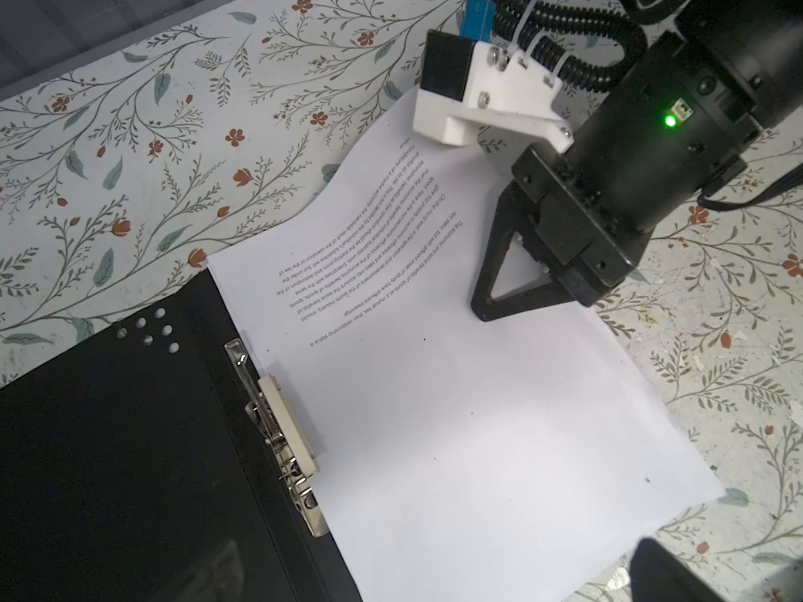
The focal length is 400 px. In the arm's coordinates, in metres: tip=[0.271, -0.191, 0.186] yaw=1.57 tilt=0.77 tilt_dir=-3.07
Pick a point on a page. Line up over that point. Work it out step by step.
Page: at (486, 496)
Where the gripper would land: (446, 505)
Error right in the picture ≈ 0.026 m
Error up in the picture ≈ 0.004 m
Picture right, in the arm's axes = (cos(yaw), sin(yaw)) = (cos(1.57), sin(1.57)) = (0.001, 1.000)
Picture up, in the arm's axes = (-sin(yaw), cos(yaw)) = (-1.000, 0.001)
Move = error right × picture right + error up × picture up = 0.026 × (0.001, 1.000) + 0.004 × (-1.000, 0.001) = (-0.004, 0.026) m
New position = tip + move = (0.271, -0.191) + (-0.004, 0.026) = (0.267, -0.165) m
Distance to move = √((-0.004)² + 0.026²) = 0.026 m
Already lined up (within 0.02 m)? 0.026 ≥ 0.02, so no
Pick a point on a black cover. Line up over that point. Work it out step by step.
Black cover: at (98, 484)
Where the gripper would land: (446, 505)
Error right in the picture ≈ -0.240 m
Error up in the picture ≈ 0.012 m
Picture right, in the arm's axes = (cos(yaw), sin(yaw)) = (cos(1.57), sin(1.57)) = (0.001, 1.000)
Picture up, in the arm's axes = (-sin(yaw), cos(yaw)) = (-1.000, 0.001)
Move = error right × picture right + error up × picture up = -0.240 × (0.001, 1.000) + 0.012 × (-1.000, 0.001) = (-0.012, -0.240) m
New position = tip + move = (0.271, -0.191) + (-0.012, -0.240) = (0.259, -0.431) m
Distance to move = √((-0.012)² + (-0.240)²) = 0.240 m
Already lined up (within 0.02 m)? 0.240 ≥ 0.02, so no
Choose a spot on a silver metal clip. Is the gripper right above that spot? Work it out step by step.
Silver metal clip: at (270, 413)
Where the gripper would land: (446, 505)
Error right in the picture ≈ -0.117 m
Error up in the picture ≈ 0.054 m
Picture right, in the arm's axes = (cos(yaw), sin(yaw)) = (cos(1.57), sin(1.57)) = (0.001, 1.000)
Picture up, in the arm's axes = (-sin(yaw), cos(yaw)) = (-1.000, 0.001)
Move = error right × picture right + error up × picture up = -0.117 × (0.001, 1.000) + 0.054 × (-1.000, 0.001) = (-0.054, -0.117) m
New position = tip + move = (0.271, -0.191) + (-0.054, -0.117) = (0.217, -0.308) m
Distance to move = √((-0.054)² + (-0.117)²) = 0.129 m
Lined up (within 0.02 m)? 0.129 ≥ 0.02, so no
